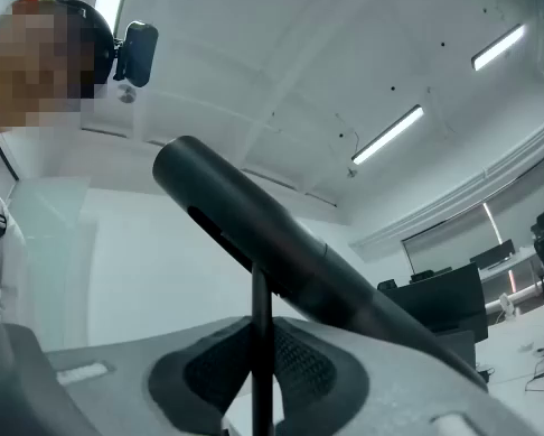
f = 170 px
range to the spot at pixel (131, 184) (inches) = 66.5
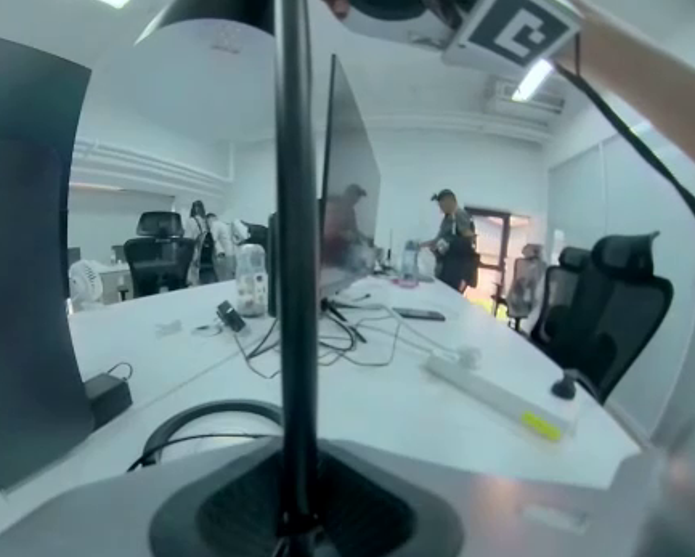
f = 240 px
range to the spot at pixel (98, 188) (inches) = 85.4
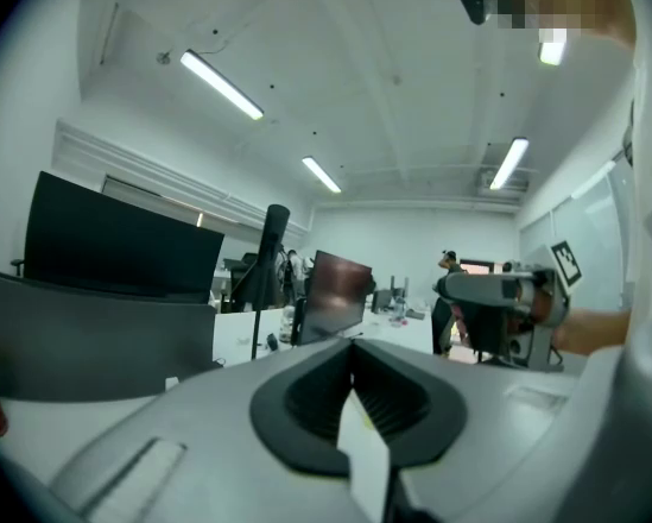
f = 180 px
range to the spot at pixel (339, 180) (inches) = 170.5
